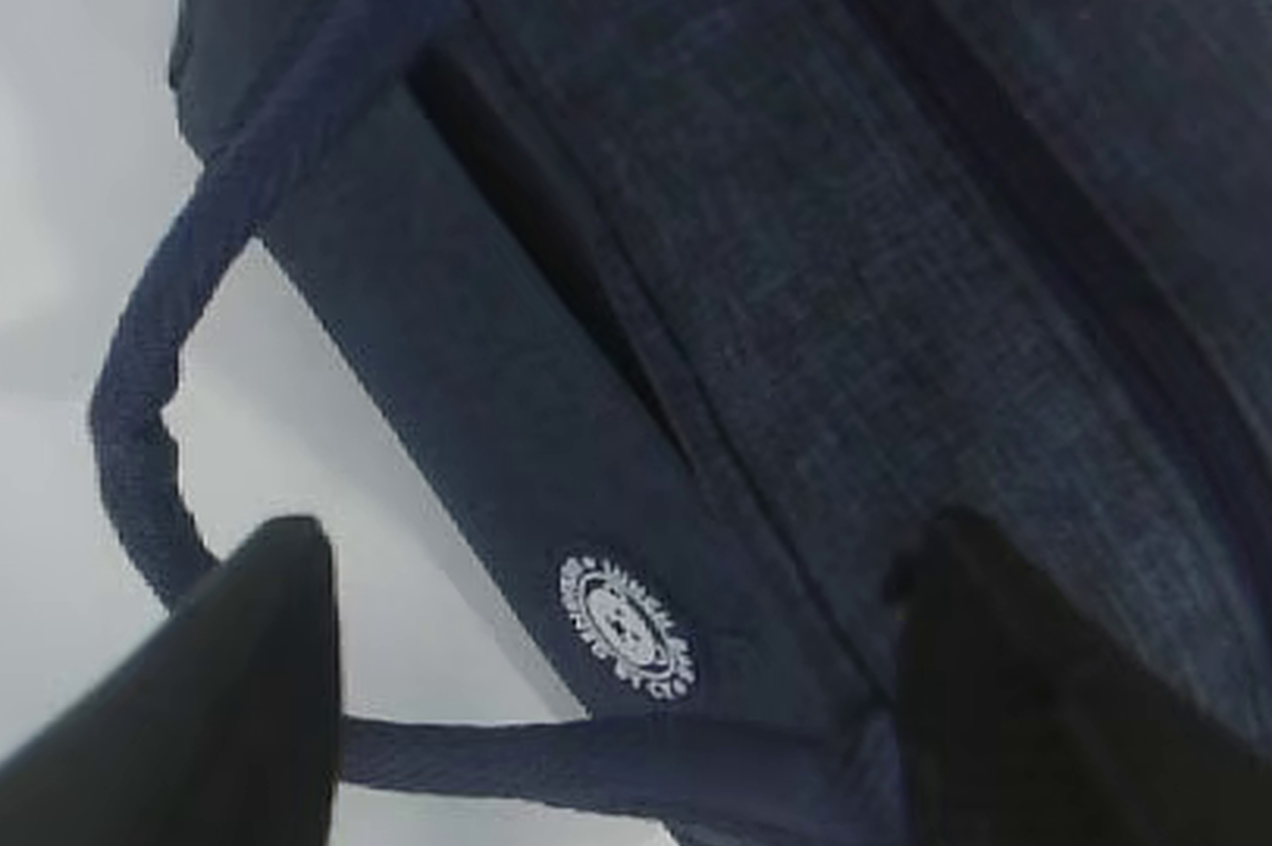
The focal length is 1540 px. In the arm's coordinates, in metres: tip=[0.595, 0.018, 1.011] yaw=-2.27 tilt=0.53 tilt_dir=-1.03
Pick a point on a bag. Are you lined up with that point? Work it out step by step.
Bag: pixel (737, 51)
Where the gripper would land: (410, 488)
Offset right in the image ≈ 0.026 m
Offset up in the image ≈ 0.061 m
Image right, in the arm's axes = (cos(yaw), sin(yaw)) = (cos(-2.27), sin(-2.27)) = (-0.644, -0.765)
Image up, in the arm's axes = (-sin(yaw), cos(yaw)) = (0.765, -0.644)
Move = offset right · image right + offset up · image up = 0.026 · (-0.644, -0.765) + 0.061 · (0.765, -0.644) = (0.030, -0.059) m
Goal = tip + move = (0.595, 0.018) + (0.030, -0.059) = (0.625, -0.041) m
Length of the move = √(0.030² + (-0.059)²) = 0.066 m
Lined up (within 0.02 m)? 0.066 ≥ 0.02, so no
